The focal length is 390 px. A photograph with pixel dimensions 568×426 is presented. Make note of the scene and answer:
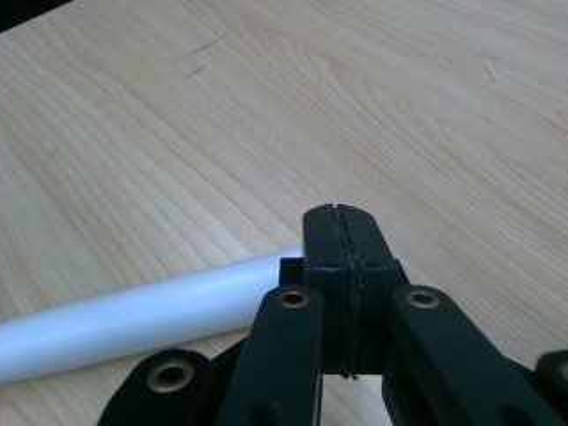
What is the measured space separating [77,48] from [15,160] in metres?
0.11

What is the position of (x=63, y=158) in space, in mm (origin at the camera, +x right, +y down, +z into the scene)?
(-126, -31, 226)

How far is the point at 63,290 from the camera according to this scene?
177 millimetres

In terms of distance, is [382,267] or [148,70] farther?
[148,70]

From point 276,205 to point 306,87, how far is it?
87 millimetres

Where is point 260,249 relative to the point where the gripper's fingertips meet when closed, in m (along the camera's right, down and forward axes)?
(-0.025, 0.010, 0.064)

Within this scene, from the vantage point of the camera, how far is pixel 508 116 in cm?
20.2

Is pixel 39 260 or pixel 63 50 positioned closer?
pixel 39 260

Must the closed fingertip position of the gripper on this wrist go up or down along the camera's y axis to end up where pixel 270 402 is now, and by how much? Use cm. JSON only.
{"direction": "down", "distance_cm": 1.8}

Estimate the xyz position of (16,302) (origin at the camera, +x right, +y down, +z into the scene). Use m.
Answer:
(-0.118, 0.040, 0.176)

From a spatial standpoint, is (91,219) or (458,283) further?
(91,219)

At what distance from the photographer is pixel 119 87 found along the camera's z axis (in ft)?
0.84

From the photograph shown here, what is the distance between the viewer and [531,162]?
0.18 meters

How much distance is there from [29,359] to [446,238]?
169mm

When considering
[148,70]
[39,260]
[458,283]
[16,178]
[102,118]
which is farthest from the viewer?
[148,70]

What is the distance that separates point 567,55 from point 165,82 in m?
0.25

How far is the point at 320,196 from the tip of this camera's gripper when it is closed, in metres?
0.08

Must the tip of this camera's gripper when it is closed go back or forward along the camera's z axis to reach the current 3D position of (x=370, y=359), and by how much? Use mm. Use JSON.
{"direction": "back", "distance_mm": 34}

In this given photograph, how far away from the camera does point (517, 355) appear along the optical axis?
0.14 meters

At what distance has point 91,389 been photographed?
0.15 metres

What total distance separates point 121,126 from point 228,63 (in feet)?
0.26

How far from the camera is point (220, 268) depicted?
15.0 centimetres

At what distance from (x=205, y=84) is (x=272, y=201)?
106 mm

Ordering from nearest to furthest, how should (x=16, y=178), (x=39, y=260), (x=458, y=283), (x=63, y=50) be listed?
(x=458, y=283) → (x=39, y=260) → (x=16, y=178) → (x=63, y=50)

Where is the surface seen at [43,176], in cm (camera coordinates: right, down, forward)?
(-13.3, -2.0, 21.9)

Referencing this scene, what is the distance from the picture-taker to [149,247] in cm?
18.4

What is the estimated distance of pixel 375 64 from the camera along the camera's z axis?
23.9 cm
